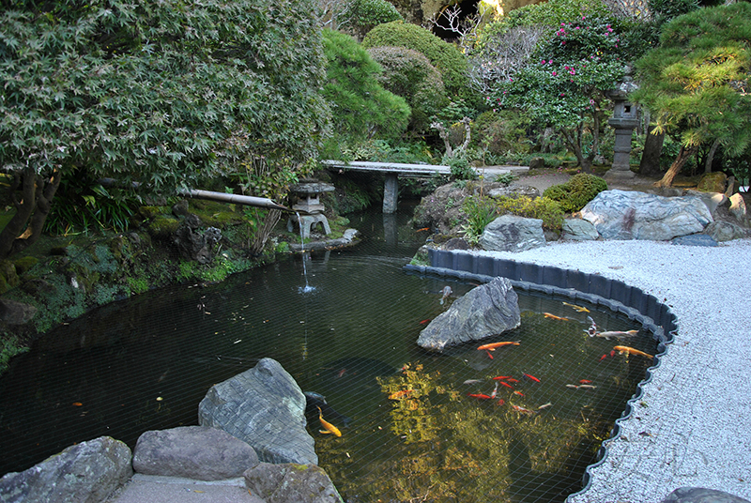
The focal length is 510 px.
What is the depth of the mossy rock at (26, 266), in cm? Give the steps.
Edges: (16, 269), (37, 259)
Actual span: about 30.1 cm
Apparent span = sqrt((37 - 16)^2 + (269 - 259)^2) = 23 px
Depth = focal length * actual span / apparent span = 510 * 30.1 / 23 = 667.4 cm
